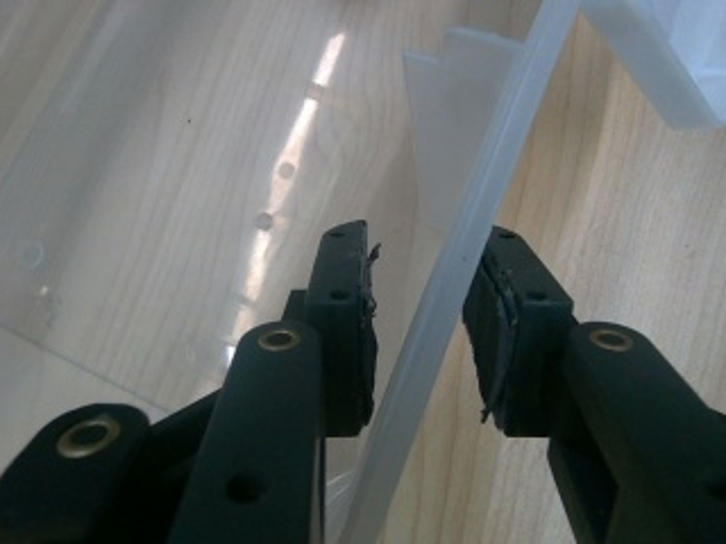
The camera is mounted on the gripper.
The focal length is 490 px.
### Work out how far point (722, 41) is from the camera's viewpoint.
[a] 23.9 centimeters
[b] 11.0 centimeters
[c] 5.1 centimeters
b

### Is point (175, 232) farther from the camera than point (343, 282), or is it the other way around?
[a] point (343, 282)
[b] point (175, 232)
b

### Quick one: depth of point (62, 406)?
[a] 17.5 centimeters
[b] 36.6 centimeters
a

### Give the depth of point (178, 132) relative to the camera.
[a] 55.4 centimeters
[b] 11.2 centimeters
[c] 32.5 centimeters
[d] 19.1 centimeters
d

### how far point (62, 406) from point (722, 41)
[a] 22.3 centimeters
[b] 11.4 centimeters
a

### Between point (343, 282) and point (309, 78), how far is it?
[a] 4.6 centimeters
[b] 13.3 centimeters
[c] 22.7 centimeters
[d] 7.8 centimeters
b

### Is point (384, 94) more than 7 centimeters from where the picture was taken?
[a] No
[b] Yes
b

